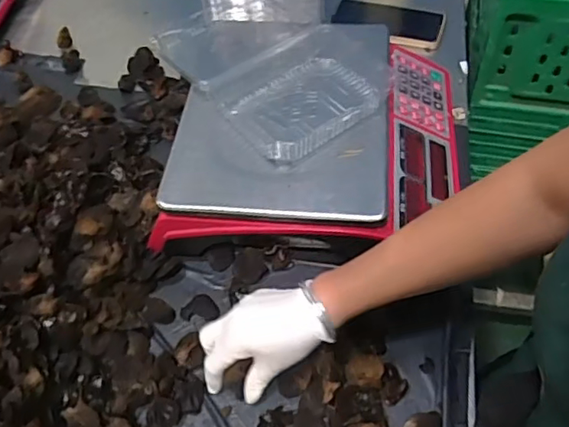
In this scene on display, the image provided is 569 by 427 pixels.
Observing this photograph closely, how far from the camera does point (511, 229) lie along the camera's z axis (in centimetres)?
42.4

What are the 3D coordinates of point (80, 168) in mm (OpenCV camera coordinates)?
(-233, -51, 661)

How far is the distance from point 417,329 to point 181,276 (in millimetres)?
255

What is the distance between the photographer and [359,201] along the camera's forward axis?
20.82 inches

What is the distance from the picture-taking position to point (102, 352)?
1.832 ft

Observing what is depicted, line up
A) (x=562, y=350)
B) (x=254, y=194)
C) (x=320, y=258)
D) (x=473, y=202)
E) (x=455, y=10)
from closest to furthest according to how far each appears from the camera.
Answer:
(x=562, y=350) → (x=473, y=202) → (x=254, y=194) → (x=320, y=258) → (x=455, y=10)

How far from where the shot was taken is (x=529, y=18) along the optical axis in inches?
27.35

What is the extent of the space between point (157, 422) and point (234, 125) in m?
0.298

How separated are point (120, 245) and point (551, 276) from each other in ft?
1.384

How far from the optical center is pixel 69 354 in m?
0.530

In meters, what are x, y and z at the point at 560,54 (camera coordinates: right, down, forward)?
(0.354, -0.204, 0.713)

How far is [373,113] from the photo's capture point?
59.5 cm

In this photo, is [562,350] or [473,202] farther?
[473,202]

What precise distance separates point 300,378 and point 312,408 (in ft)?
0.094

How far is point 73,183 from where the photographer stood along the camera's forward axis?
23.69 inches

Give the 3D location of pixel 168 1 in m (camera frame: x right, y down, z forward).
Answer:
(-0.192, -0.352, 0.952)

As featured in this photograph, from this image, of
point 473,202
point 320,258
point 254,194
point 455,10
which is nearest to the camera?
point 473,202

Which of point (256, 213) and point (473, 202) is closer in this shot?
point (473, 202)

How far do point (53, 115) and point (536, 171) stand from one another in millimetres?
631

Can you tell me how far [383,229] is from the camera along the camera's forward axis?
534 mm

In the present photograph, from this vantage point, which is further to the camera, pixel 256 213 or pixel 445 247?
pixel 256 213

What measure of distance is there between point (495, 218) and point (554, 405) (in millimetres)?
178

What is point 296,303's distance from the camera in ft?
1.602
